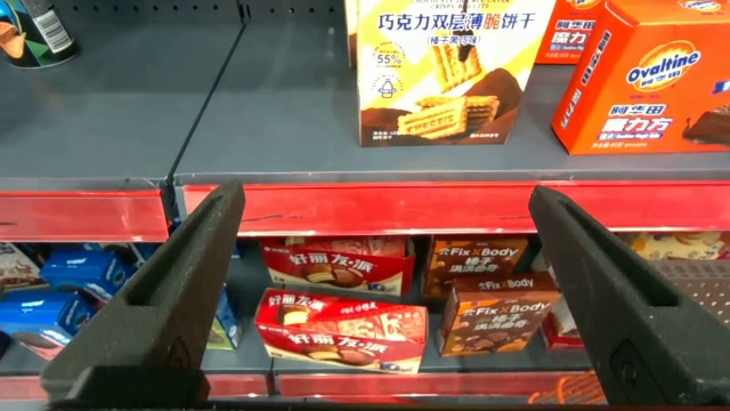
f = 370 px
Compared to the surface at (78, 226), how much farther from the lens is the surface at (384, 385)? Measure in centimetres. Leave out the unit.
28.0
Checking: how far is the surface at (148, 58) from my camera right now? Measure in centimetres. Leave out the unit.
41.6
Looking at this photo, what's the depth of the surface at (647, 351)? Measure in centimetres. Leave out the unit.
7.1
Give me the depth of the surface at (102, 280). Measure in centimetres. Leave out the unit.
45.3
Now find how far the surface at (471, 153) is from the surface at (384, 385). Measure in centimetres. Leave out the unit.
41.4
